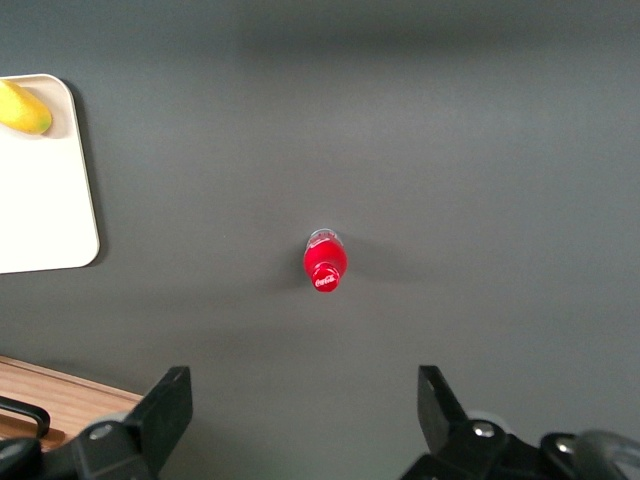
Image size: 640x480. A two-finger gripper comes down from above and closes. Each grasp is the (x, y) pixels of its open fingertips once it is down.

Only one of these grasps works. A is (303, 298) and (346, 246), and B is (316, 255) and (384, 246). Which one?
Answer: A

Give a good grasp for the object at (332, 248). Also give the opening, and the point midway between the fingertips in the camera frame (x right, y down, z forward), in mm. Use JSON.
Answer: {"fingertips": [[299, 267], [347, 263]], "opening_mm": 51, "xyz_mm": [-1, 26, 408]}

